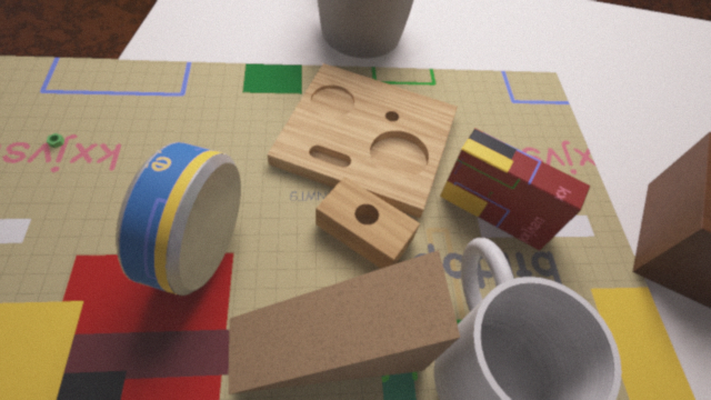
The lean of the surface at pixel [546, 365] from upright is 0 deg.
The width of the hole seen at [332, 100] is 3.6 cm.
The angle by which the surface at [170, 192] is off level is 9 deg.
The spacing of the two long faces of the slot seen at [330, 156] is 1.3 cm.
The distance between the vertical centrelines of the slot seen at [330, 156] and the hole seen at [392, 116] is 6.6 cm.
